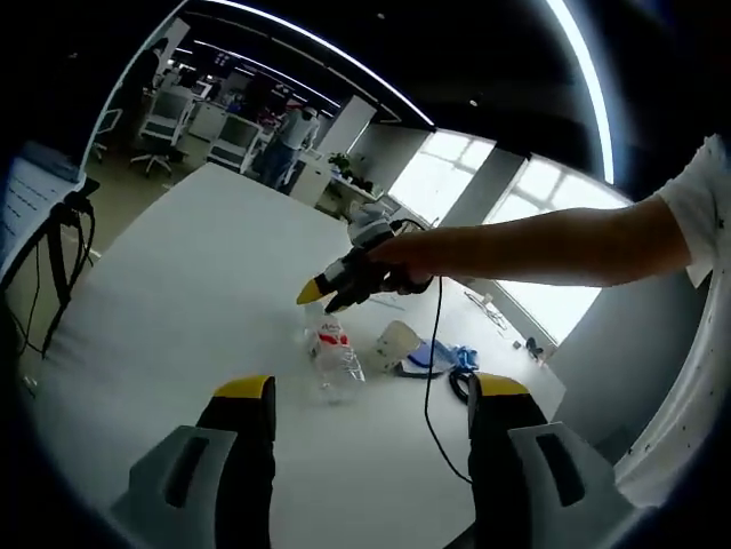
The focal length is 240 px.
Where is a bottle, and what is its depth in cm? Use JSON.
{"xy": [340, 378], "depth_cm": 29.9}
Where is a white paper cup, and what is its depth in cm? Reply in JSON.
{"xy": [400, 340], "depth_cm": 39.0}
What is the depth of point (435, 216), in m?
3.704
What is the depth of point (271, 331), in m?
0.332
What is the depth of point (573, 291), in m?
1.805
